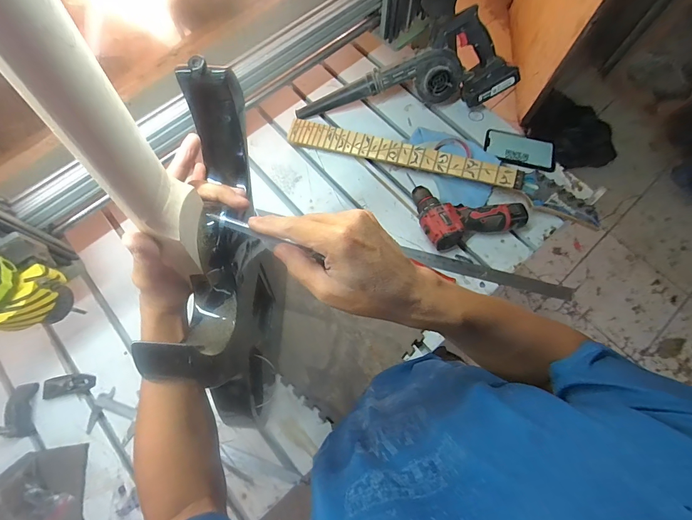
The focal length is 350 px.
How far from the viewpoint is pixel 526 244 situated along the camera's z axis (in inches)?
28.21

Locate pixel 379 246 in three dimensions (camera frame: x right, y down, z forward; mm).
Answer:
(27, -11, 281)

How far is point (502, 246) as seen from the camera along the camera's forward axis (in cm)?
71.7

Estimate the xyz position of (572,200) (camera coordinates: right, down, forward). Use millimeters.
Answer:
(448, -118, 703)

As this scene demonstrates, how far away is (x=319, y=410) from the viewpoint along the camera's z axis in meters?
0.611

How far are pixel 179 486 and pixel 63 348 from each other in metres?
0.473

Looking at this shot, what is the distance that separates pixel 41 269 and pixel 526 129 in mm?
1844

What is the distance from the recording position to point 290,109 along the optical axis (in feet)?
2.677

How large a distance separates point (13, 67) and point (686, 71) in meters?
2.135

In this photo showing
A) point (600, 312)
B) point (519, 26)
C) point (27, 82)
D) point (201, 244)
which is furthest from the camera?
point (519, 26)

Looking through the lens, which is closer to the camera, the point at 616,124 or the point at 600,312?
the point at 600,312

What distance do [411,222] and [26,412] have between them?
786mm

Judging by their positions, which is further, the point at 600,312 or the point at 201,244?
the point at 600,312

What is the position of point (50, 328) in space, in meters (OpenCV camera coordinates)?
(-0.563, 0.130, 0.649)

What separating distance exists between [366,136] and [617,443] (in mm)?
669

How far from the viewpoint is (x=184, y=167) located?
1.001 feet

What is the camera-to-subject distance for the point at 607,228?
1.495 metres

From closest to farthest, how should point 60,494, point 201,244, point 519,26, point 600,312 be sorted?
point 201,244 < point 60,494 < point 600,312 < point 519,26

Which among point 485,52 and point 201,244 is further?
point 485,52

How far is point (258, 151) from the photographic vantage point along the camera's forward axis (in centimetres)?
78.9

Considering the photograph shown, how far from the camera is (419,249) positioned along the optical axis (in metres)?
0.726

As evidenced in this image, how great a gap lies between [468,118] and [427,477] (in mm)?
760

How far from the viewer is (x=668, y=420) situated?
225 mm
